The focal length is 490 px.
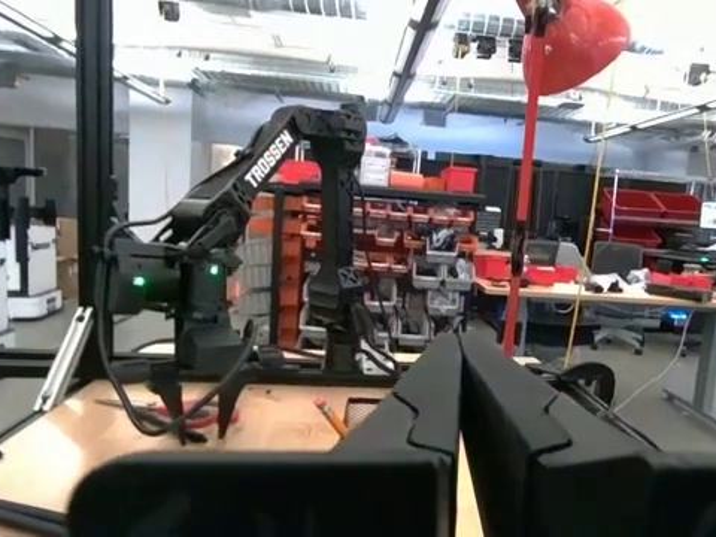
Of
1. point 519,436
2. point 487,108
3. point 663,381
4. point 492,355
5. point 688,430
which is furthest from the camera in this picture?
point 487,108

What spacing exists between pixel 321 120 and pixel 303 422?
0.399m

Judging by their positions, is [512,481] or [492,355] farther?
[492,355]

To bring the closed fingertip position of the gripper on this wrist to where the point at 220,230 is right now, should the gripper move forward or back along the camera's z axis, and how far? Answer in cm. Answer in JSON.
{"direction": "forward", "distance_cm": 45.1}

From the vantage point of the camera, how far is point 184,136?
4.886 m

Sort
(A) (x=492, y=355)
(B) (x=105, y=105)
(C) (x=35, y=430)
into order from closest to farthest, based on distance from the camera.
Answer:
(A) (x=492, y=355) → (C) (x=35, y=430) → (B) (x=105, y=105)

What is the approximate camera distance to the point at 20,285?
3439 mm

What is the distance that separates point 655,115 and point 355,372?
4.796m

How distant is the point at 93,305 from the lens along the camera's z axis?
69.3 centimetres

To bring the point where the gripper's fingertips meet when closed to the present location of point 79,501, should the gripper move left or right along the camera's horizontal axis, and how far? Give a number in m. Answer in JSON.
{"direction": "left", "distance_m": 0.042}

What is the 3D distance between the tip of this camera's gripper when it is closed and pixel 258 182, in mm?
535

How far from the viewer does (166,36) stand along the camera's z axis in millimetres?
4184

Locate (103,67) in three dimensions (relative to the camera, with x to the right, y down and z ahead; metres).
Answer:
(-0.329, -0.262, 0.662)

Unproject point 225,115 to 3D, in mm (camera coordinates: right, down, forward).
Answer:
(-1285, -1508, 4899)

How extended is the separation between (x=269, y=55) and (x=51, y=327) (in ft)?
9.059

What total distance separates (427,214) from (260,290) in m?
1.034

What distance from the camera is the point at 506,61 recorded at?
410.7 centimetres

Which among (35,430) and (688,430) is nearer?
(35,430)

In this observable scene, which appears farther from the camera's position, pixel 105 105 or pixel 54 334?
pixel 54 334

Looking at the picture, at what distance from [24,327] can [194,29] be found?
8.753ft

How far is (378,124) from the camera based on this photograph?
4734 millimetres

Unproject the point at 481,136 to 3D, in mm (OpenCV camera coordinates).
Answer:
(1215, -1297, 4637)

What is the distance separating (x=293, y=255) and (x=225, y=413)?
1874 mm

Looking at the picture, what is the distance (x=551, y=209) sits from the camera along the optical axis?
401.1 centimetres

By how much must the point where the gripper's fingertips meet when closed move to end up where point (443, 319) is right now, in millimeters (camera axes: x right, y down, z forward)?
(380, 220, 2103)

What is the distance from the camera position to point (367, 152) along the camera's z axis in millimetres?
2144

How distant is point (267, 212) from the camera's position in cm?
252.5
